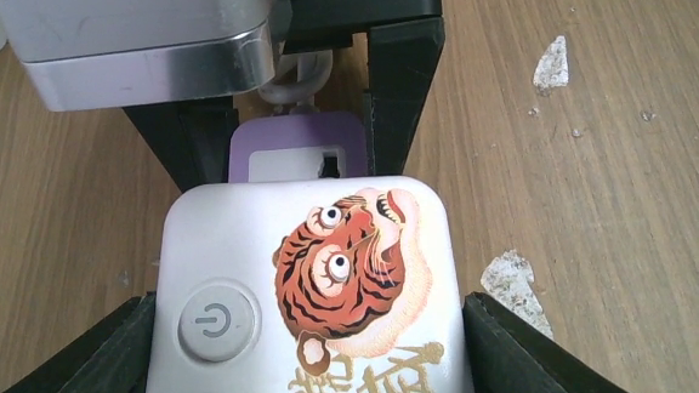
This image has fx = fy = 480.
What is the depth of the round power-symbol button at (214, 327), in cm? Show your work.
Real size: about 1.3 cm
Edges: (200, 358), (234, 289)
Size in the image = sqrt((234 - 200)^2 + (358 - 289)^2) = 77 px
Distance from the camera = focal length * real size / size in the image = 480 * 1.3 / 77 = 8.1 cm
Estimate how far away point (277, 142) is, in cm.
16.7
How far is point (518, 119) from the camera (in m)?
0.193
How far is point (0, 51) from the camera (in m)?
0.255
